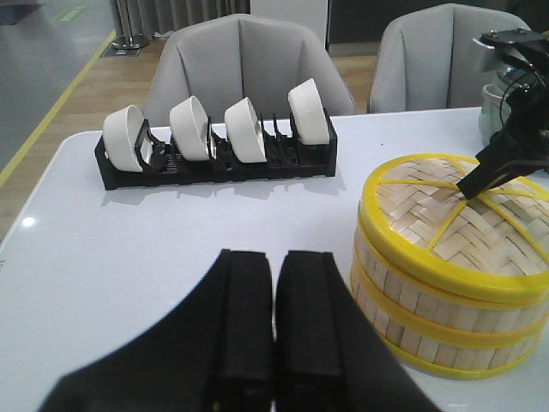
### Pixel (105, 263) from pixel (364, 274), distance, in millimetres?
354 millimetres

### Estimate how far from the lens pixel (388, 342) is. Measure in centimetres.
46.3 centimetres

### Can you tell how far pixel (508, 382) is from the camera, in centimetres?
43.8 centimetres

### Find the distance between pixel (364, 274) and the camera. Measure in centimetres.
46.5 centimetres

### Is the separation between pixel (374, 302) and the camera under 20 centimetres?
no

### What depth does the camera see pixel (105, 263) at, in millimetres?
585 millimetres

